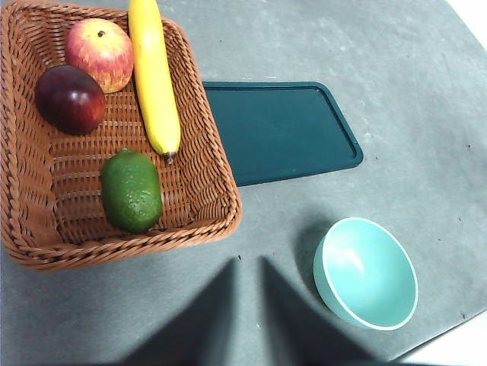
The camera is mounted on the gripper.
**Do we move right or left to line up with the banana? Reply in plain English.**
Confirmed: left.

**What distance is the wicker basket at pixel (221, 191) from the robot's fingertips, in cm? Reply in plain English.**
22.9 centimeters, roughly.

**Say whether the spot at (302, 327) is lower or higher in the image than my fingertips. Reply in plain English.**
In the image, the spot at (302, 327) appears lower than the fingertips.

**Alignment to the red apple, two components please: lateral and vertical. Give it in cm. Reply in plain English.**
It needs 15.1 centimeters to the left and 8.0 centimeters up.

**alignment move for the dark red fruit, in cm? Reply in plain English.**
Move 16.8 centimeters to the left and 3.1 centimeters up to align with the dark red fruit.

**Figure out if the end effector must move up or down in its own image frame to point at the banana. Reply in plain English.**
Needs to go up.

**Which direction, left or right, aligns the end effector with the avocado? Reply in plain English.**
From what I can see, left.

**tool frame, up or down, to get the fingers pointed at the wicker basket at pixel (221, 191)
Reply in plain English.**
In the gripper's frame, pointing straight at the wicker basket at pixel (221, 191) requires the gripper to move down.

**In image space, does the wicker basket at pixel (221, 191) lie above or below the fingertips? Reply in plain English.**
In the image, the wicker basket at pixel (221, 191) is above the fingertips.

